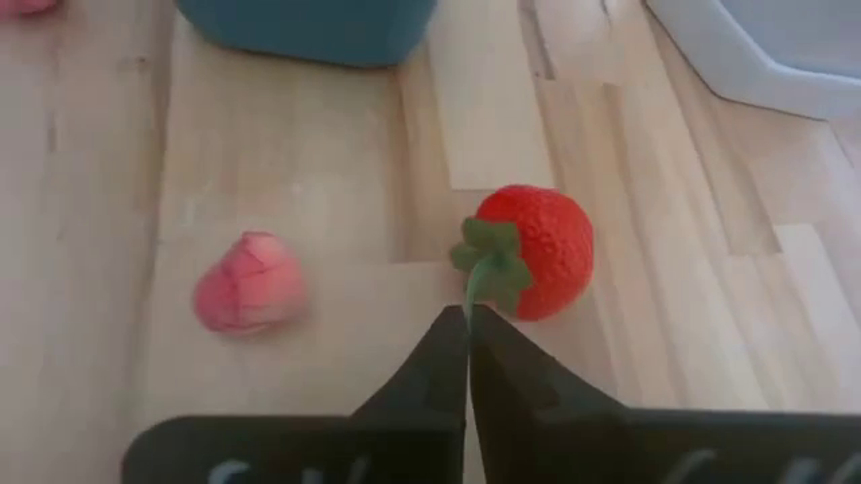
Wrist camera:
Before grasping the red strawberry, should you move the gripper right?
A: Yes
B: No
A
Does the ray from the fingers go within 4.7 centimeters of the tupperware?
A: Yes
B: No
B
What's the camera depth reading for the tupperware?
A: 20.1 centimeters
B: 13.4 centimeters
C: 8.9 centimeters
B
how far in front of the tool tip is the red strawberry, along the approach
1.5 centimeters
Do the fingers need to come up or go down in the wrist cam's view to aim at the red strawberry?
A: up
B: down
A
